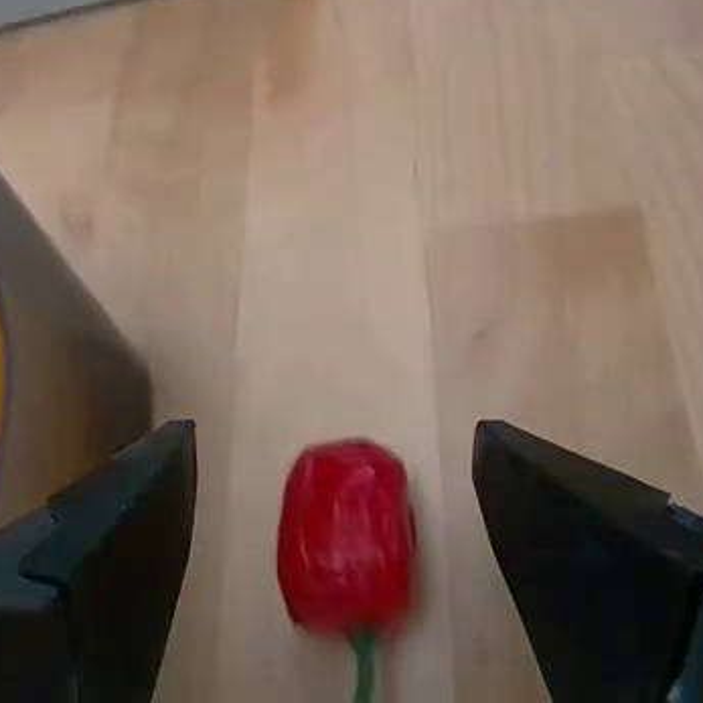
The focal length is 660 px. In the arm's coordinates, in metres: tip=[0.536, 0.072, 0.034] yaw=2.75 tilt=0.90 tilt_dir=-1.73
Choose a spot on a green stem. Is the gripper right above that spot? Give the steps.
Green stem: at (365, 635)
Going straight down, the gripper lands at: (353, 476)
Offset right in the picture ≈ -0.003 m
Offset up in the picture ≈ -0.025 m
Picture right, in the arm's axes = (cos(yaw), sin(yaw)) = (cos(2.75), sin(2.75)) = (-0.924, 0.382)
Picture up, in the arm's axes = (-sin(yaw), cos(yaw)) = (-0.382, -0.924)
Move = offset right × picture right + offset up × picture up = -0.003 × (-0.924, 0.382) + (-0.025) × (-0.382, -0.924) = (0.012, 0.022) m
New position = tip + move = (0.536, 0.072) + (0.012, 0.022) = (0.548, 0.094) m
Distance to move = √(0.012² + 0.022²) = 0.025 m
Lined up (within 0.02 m)? 0.025 ≥ 0.02, so no
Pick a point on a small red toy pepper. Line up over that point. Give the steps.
Small red toy pepper: at (347, 533)
Going straight down, the gripper lands at: (353, 476)
Offset right in the picture ≈ -0.002 m
Offset up in the picture ≈ -0.011 m
Picture right, in the arm's axes = (cos(yaw), sin(yaw)) = (cos(2.75), sin(2.75)) = (-0.924, 0.382)
Picture up, in the arm's axes = (-sin(yaw), cos(yaw)) = (-0.382, -0.924)
Move = offset right × picture right + offset up × picture up = -0.002 × (-0.924, 0.382) + (-0.011) × (-0.382, -0.924) = (0.006, 0.009) m
New position = tip + move = (0.536, 0.072) + (0.006, 0.009) = (0.542, 0.081) m
Distance to move = √(0.006² + 0.009²) = 0.011 m
Lined up already (within 0.02 m)? 0.011 < 0.02, so yes
